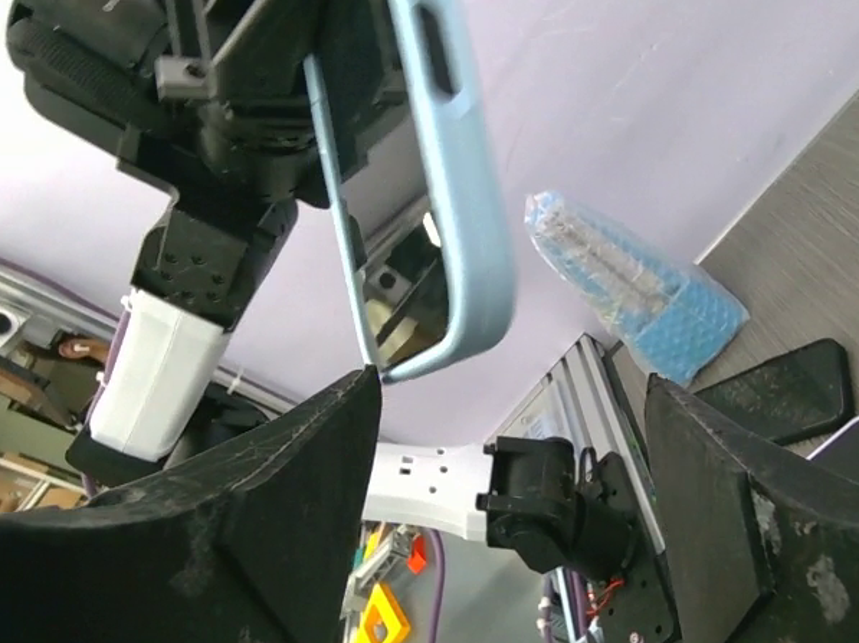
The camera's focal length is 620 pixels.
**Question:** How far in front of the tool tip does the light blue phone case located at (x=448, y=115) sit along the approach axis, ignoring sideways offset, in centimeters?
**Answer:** 1.4

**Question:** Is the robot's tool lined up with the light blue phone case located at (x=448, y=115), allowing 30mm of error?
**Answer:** no

